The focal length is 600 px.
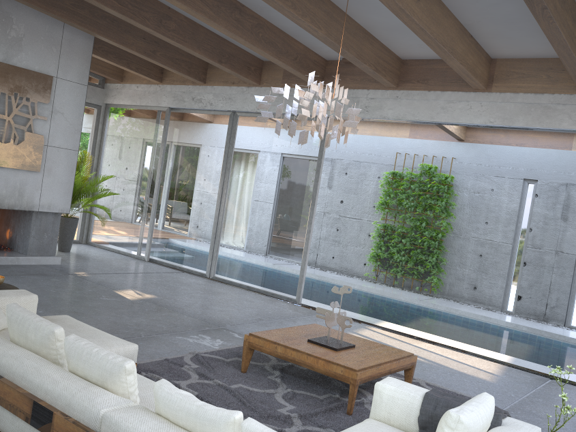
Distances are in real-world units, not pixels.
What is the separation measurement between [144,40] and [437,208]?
6.24 m

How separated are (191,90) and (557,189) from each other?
661cm

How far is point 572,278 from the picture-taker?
1044 cm

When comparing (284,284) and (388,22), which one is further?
(284,284)

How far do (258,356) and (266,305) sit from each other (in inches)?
102

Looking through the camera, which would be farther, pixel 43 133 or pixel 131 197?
pixel 131 197

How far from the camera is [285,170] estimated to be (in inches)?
357

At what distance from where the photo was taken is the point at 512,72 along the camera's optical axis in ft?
23.0

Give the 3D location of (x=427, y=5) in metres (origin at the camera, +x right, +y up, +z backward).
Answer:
(1.31, 1.97, -5.66)

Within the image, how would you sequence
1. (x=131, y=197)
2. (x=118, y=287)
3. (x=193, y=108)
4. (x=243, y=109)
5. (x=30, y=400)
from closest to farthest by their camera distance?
(x=30, y=400) → (x=118, y=287) → (x=243, y=109) → (x=193, y=108) → (x=131, y=197)

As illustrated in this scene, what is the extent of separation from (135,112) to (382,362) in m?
7.88

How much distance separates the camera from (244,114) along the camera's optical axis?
9.63 m

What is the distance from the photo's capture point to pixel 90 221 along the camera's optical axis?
1171 centimetres

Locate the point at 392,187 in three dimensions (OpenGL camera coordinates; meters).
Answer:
(2.13, 0.58, -12.35)

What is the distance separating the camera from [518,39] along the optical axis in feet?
21.1

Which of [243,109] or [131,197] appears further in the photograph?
[131,197]

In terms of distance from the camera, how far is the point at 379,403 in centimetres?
367

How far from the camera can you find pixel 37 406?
281cm

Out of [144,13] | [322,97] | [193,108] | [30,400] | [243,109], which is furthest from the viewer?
[193,108]

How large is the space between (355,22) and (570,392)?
15.0 feet

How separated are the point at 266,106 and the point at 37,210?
538cm

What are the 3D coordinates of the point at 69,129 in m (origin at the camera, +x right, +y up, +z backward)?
(-3.17, 1.25, -8.81)

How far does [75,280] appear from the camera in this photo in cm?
799
